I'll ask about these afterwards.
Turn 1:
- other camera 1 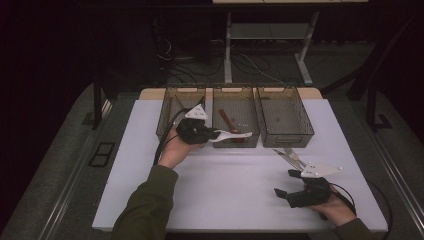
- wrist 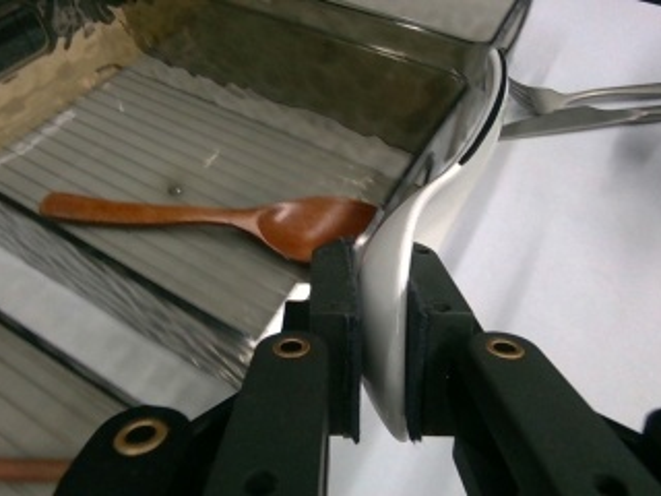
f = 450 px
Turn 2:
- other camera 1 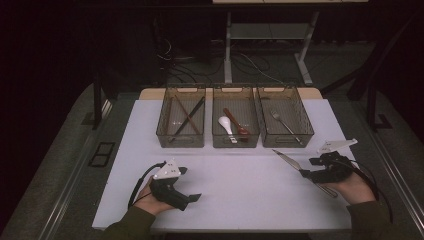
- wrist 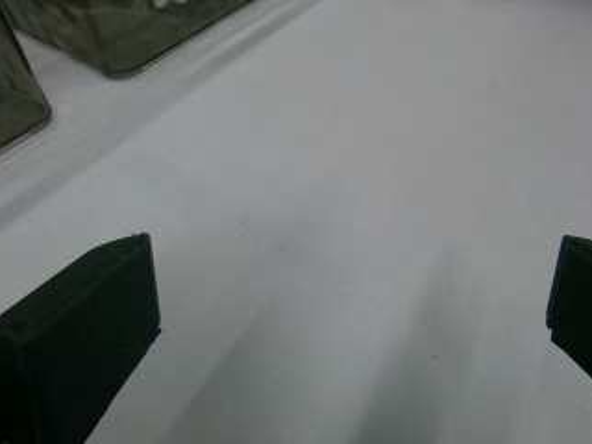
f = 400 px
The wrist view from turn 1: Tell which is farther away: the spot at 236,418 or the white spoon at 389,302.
The white spoon at 389,302 is farther.
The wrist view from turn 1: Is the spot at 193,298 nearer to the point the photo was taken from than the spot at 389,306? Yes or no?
No
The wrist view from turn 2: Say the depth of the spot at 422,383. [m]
Looks like 0.122m.
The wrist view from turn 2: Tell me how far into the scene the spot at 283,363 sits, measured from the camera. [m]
Depth: 0.123m.
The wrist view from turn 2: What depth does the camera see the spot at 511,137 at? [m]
The spot at 511,137 sits about 0.195m away.
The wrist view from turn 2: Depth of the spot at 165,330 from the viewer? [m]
The camera is 0.127m from the spot at 165,330.
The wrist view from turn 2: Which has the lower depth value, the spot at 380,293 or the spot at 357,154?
Pretty sure it's the spot at 380,293.
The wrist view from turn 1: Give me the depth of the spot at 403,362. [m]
I'd say 0.086m.
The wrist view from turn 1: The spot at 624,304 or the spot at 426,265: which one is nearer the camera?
It's the spot at 426,265.
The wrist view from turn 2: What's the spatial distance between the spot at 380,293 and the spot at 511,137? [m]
About 0.117m apart.
